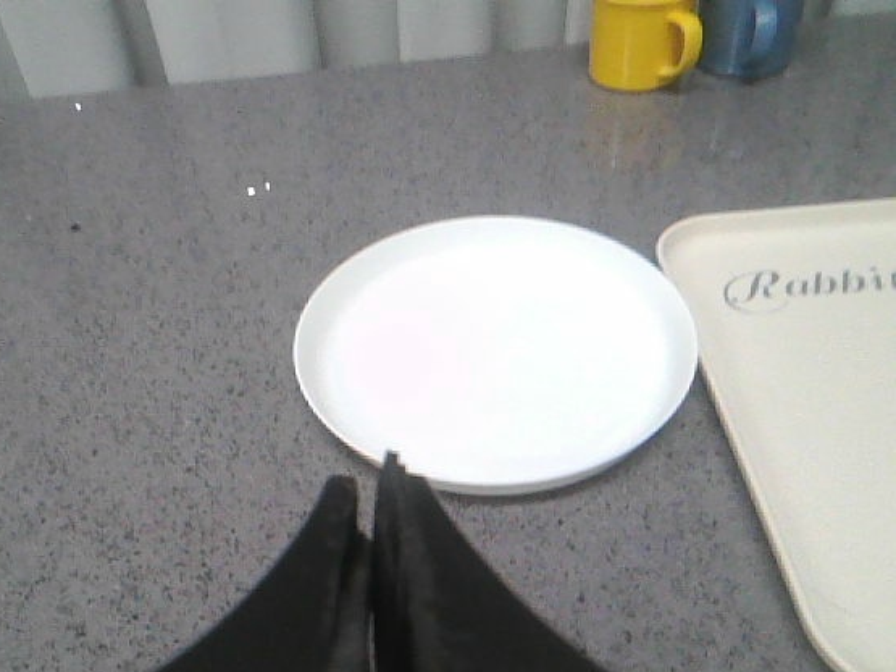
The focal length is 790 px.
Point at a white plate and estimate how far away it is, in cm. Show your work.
Pixel: (499, 351)
Edge pixels: (294, 355), (696, 355)
Span in pixels = 696 − 294 = 402 px
True span ≈ 18.0 cm
Depth = focal length × true span / span in pixels = 790 × 18.0 / 402 = 35.4 cm
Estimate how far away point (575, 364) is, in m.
0.376
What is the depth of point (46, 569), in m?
0.325
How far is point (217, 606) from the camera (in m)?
0.303
